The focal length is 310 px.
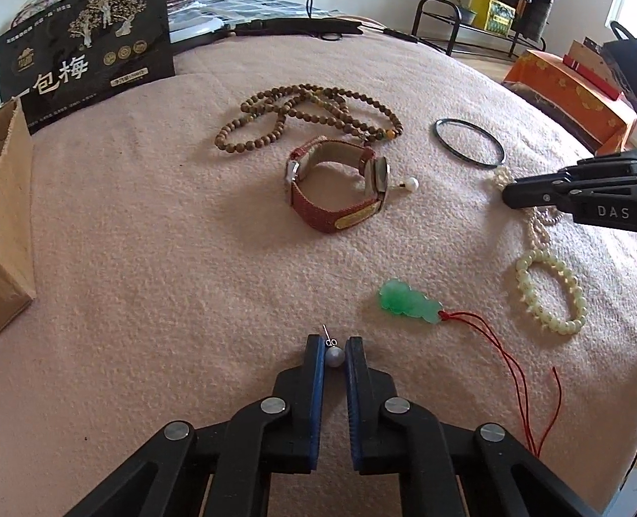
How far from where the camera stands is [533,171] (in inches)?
8.96

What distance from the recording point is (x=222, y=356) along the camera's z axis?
121 millimetres

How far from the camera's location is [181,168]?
18.7 cm

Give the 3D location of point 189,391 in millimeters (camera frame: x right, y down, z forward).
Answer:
(-53, 53, 110)

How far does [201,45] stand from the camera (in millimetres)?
373

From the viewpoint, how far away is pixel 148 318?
0.414 feet

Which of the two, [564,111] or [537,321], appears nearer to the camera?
[537,321]

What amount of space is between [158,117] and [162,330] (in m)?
0.203

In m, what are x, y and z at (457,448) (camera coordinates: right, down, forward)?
(0.035, 0.049, 0.063)

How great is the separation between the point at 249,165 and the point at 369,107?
0.427ft

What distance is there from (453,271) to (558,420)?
0.102m

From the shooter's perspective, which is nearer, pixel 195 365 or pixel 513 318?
pixel 195 365

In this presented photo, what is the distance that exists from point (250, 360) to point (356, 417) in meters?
0.058

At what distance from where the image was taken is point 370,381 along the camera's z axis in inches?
3.55

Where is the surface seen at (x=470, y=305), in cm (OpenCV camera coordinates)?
(7.7, 2.4, 14.3)

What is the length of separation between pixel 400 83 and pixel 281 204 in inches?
9.26

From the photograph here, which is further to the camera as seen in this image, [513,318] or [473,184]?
[473,184]

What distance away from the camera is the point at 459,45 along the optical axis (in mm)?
1779

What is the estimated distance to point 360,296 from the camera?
0.465ft

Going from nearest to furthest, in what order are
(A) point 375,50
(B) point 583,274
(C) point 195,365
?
(C) point 195,365
(B) point 583,274
(A) point 375,50

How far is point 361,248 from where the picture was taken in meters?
0.159

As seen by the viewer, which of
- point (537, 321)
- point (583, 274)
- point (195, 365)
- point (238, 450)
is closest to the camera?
point (238, 450)

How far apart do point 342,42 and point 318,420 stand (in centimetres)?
49.7
